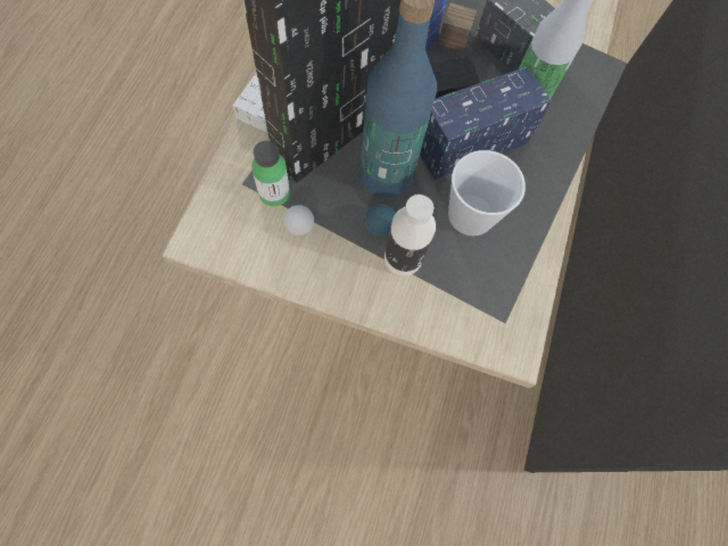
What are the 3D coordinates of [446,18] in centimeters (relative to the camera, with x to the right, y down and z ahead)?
(12.5, -38.6, 80.6)

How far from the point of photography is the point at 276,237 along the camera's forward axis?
711 mm

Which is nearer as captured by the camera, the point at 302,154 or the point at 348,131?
the point at 302,154

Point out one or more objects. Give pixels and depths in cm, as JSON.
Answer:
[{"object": "box", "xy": [484, 120], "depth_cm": 67.9}, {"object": "block", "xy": [456, 26], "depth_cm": 80.3}, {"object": "ball", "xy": [379, 220], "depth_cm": 68.1}, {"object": "cup", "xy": [484, 191], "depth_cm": 73.1}]

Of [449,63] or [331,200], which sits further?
[449,63]

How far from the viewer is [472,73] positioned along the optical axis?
0.793m

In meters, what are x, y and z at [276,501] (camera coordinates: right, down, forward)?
(-0.215, 0.563, 1.311)

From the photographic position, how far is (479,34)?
83.6cm

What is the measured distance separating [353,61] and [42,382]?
1.240m

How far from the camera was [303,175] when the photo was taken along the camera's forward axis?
737 millimetres

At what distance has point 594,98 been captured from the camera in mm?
822

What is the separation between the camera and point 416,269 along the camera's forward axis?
69.3 cm

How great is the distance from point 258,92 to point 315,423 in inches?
35.53

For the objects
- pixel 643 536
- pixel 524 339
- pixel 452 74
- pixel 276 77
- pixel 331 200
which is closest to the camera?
pixel 276 77

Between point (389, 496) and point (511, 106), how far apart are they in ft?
3.325

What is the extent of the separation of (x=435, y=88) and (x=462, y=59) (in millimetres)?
269

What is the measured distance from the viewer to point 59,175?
1594mm

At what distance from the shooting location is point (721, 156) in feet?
3.026
